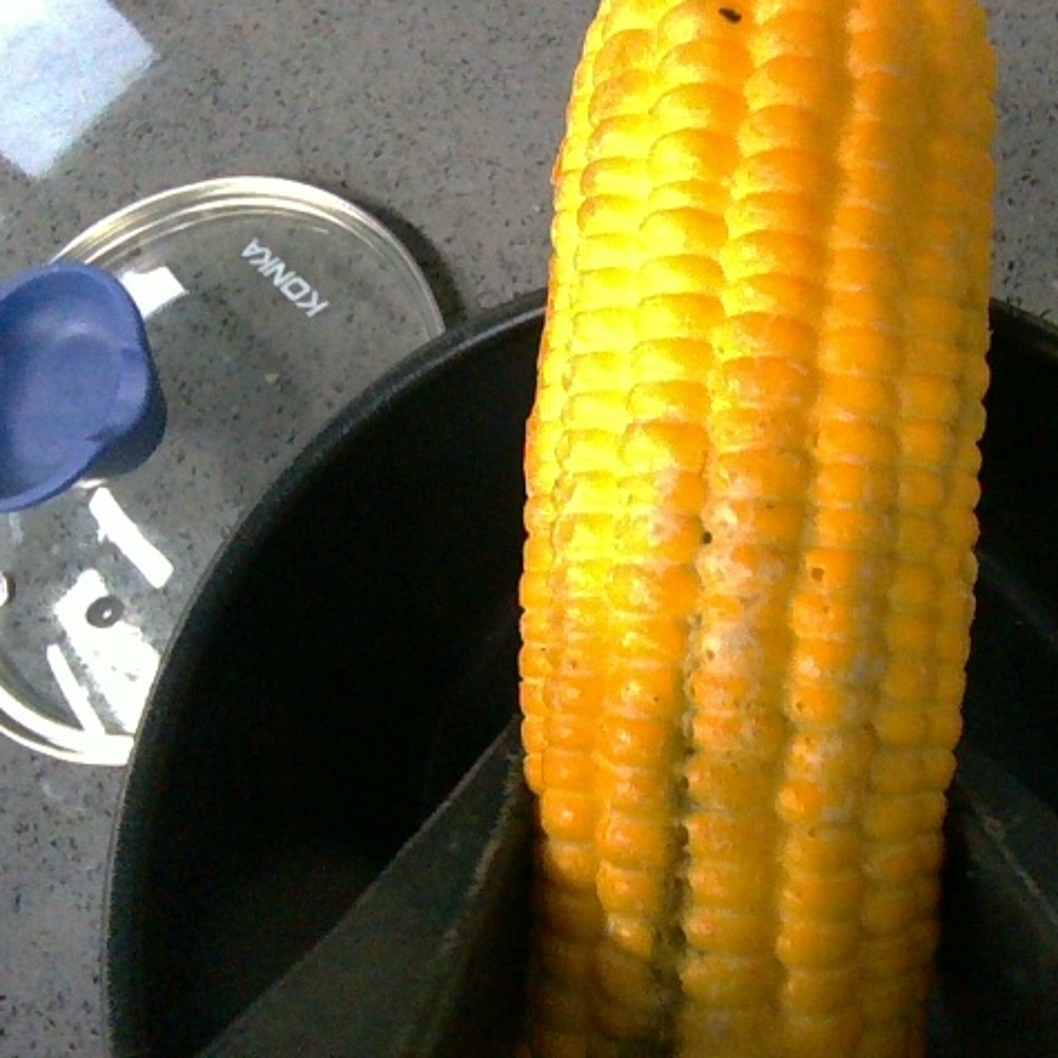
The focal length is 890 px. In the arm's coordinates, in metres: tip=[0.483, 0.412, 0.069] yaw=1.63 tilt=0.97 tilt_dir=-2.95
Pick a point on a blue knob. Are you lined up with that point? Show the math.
Blue knob: pixel (61, 406)
Spot straight below the gripper: (718, 732)
Offset right in the image ≈ -0.152 m
Offset up in the image ≈ 0.086 m
Image right, in the arm's axes = (cos(yaw), sin(yaw)) = (cos(1.63), sin(1.63)) = (-0.059, 0.998)
Image up, in the arm's axes = (-sin(yaw), cos(yaw)) = (-0.998, -0.059)
Move = offset right · image right + offset up · image up = -0.152 · (-0.059, 0.998) + 0.086 · (-0.998, -0.059) = (-0.077, -0.157) m
Goal = tip + move = (0.483, 0.412) + (-0.077, -0.157) = (0.406, 0.255) m
Distance to move = √((-0.077)² + (-0.157)²) = 0.175 m
Lined up (within 0.02 m)? 0.175 ≥ 0.02, so no
